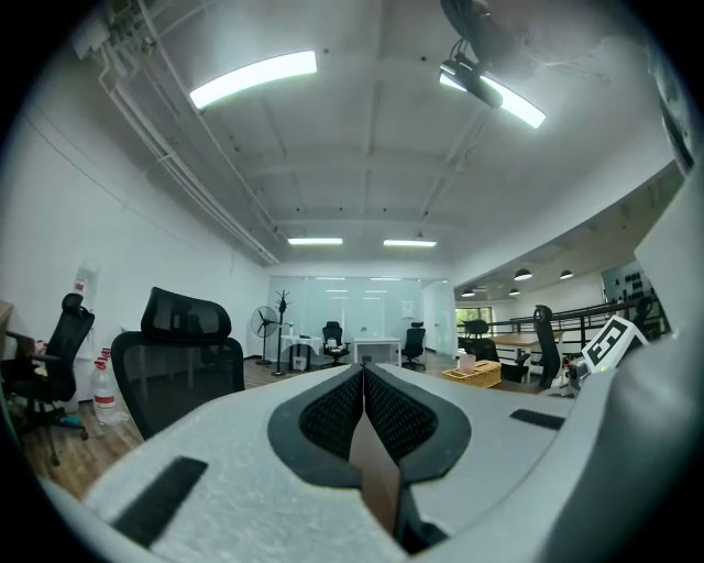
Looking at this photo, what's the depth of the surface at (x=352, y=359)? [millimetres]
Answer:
Somewhere near 3793 mm.
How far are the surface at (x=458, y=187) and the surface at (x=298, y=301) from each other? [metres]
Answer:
Just about 4.609 m.
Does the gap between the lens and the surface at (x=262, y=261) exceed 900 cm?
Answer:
Nope
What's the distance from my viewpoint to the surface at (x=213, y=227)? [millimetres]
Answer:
Roughly 2447 mm from the viewpoint.
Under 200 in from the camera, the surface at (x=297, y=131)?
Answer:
Yep
